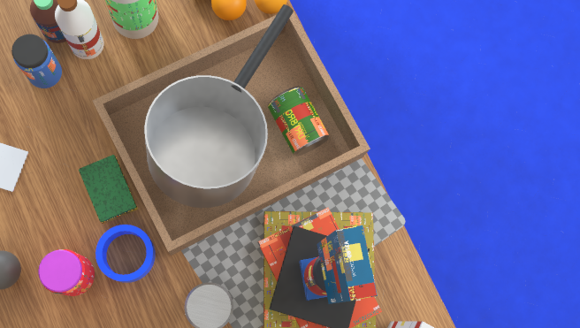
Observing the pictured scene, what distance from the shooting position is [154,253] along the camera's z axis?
4.149ft

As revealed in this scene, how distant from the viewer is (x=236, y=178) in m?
1.263

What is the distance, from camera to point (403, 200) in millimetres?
2119

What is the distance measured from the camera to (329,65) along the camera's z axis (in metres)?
2.185

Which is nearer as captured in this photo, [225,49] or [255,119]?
[255,119]

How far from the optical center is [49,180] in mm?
1294

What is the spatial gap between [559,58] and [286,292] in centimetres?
144.0

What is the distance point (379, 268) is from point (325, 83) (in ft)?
1.157

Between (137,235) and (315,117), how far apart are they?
38.3cm

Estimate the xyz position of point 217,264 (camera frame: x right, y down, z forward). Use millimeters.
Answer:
(-132, 182, 1291)

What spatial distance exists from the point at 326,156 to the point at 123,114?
0.388 m

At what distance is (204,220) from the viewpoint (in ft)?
4.277

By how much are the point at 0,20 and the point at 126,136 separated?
331mm

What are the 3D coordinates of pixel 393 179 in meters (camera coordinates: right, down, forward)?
(0.304, 0.047, 2.129)

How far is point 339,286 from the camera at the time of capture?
38.48 inches

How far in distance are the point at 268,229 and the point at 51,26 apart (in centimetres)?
53.1

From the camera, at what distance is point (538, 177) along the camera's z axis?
7.138ft

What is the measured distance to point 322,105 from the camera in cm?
137.3

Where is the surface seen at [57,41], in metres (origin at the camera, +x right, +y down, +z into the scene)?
(-0.437, -0.230, 1.344)
